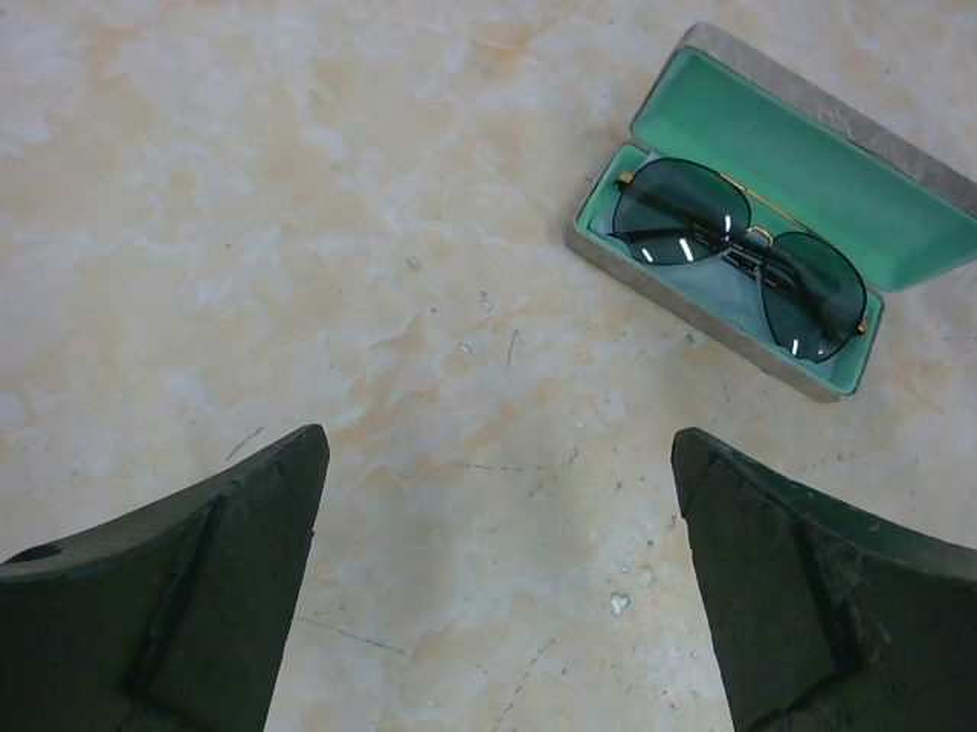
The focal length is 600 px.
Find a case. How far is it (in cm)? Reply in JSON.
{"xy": [724, 107], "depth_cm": 25.7}
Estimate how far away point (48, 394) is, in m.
0.23
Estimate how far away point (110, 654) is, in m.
0.07
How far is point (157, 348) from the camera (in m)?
0.25
